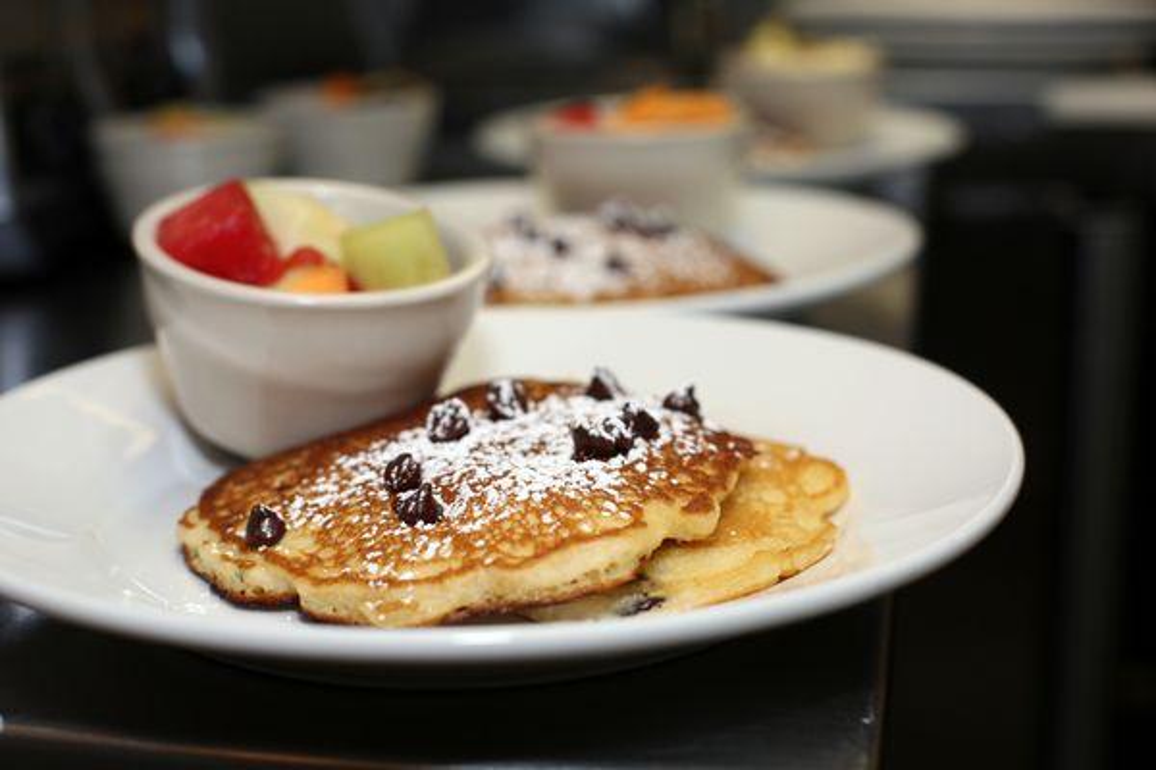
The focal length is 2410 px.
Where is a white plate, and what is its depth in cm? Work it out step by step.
Location: (761, 231)
Endpoints: (407, 193), (912, 258)
Apparent span = sqrt((912 - 407)**2 + (258 - 193)**2) = 509 px
True span ~ 21.5 cm
Depth = focal length * true span / apparent span = 2410 * 21.5 / 509 = 101.8 cm
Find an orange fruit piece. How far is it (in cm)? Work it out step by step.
Location: (673, 108)
Endpoints: (615, 112), (733, 108)
Apparent span = sqrt((733 - 615)**2 + (112 - 108)**2) = 118 px
True span ~ 5.3 cm
Depth = focal length * true span / apparent span = 2410 * 5.3 / 118 = 108.2 cm
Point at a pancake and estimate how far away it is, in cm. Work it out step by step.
Location: (463, 507)
Endpoints: (185, 553), (752, 453)
Apparent span = sqrt((752 - 185)**2 + (553 - 453)**2) = 576 px
True span ~ 15.5 cm
Depth = focal length * true span / apparent span = 2410 * 15.5 / 576 = 64.9 cm
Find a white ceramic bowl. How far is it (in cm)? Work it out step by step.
Location: (303, 337)
Endpoints: (160, 349), (472, 314)
Apparent span = sqrt((472 - 160)**2 + (349 - 314)**2) = 314 px
True span ~ 9.4 cm
Depth = focal length * true span / apparent span = 2410 * 9.4 / 314 = 72.1 cm
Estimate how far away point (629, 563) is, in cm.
62.8
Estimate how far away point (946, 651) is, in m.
1.089
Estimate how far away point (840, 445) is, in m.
0.713
